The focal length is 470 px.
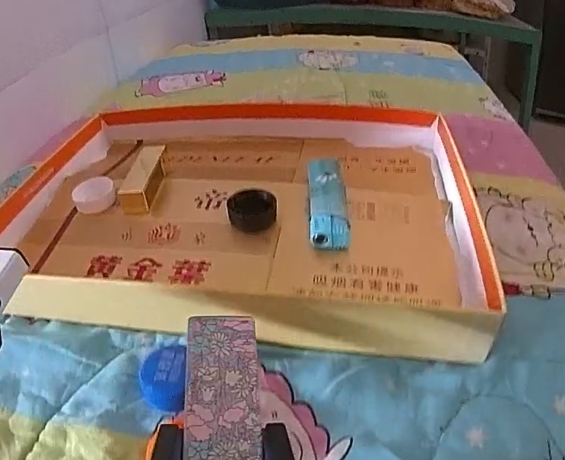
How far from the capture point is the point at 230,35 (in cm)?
111.2

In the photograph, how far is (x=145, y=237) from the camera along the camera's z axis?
0.284 m

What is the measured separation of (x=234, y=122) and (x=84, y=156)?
5.24 inches

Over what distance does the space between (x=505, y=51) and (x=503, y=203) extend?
2297 mm

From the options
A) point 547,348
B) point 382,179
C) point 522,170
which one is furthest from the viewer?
point 522,170

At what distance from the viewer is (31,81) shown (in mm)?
443

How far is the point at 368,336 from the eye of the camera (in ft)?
0.655

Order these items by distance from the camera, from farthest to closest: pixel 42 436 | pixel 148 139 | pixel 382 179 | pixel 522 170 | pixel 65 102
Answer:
pixel 65 102 → pixel 148 139 → pixel 522 170 → pixel 382 179 → pixel 42 436

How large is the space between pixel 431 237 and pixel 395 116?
0.444ft

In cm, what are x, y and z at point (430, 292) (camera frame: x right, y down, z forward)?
(7.9, 3.1, 23.8)

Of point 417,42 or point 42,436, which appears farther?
point 417,42

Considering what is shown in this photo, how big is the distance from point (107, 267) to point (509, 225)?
0.261 metres

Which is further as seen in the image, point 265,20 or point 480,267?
point 265,20

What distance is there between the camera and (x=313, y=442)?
170 mm

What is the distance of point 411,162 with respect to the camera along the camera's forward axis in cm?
35.3

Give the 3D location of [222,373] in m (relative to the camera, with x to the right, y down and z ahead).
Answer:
(-0.016, 0.038, 0.118)

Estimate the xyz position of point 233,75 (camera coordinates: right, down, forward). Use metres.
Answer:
(-0.059, -0.205, 0.587)

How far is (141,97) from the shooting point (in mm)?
543

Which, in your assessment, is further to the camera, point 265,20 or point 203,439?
point 265,20

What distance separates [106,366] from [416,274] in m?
0.170

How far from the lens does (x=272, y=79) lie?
1.816 feet

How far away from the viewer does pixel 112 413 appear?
7.20 inches

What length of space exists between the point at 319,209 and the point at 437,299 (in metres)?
0.088
